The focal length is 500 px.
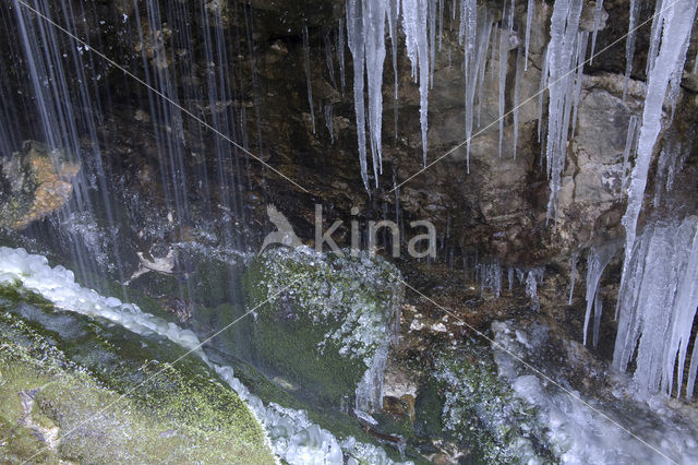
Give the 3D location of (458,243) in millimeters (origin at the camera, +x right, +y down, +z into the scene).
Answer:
(1012, 106, 4645)

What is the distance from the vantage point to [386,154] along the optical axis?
4.31 meters

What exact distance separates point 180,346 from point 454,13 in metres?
2.98

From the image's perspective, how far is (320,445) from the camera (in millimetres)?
3131

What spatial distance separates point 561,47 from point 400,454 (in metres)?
3.18

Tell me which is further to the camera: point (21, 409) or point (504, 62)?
point (504, 62)

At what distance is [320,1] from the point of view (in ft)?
11.7

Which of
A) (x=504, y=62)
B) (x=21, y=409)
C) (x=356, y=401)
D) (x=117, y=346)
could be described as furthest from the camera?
(x=356, y=401)

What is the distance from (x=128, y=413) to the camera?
101 inches

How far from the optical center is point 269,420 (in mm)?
3047

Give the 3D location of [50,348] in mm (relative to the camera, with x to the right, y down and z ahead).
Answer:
(-1601, 624, 2701)

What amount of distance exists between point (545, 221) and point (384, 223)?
143 centimetres

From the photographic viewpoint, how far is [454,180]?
427 centimetres

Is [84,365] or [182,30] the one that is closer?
[84,365]

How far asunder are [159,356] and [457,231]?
2.73 metres

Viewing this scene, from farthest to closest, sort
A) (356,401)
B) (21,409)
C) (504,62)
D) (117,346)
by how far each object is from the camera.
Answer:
(356,401), (504,62), (117,346), (21,409)

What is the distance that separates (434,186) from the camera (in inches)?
172

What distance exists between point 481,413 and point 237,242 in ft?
9.44

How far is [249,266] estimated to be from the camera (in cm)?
518

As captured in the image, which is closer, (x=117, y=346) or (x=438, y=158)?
(x=117, y=346)

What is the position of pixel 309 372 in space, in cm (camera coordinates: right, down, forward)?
(-37, 130, 466)

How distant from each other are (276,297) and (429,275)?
152 cm

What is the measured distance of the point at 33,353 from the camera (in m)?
2.63
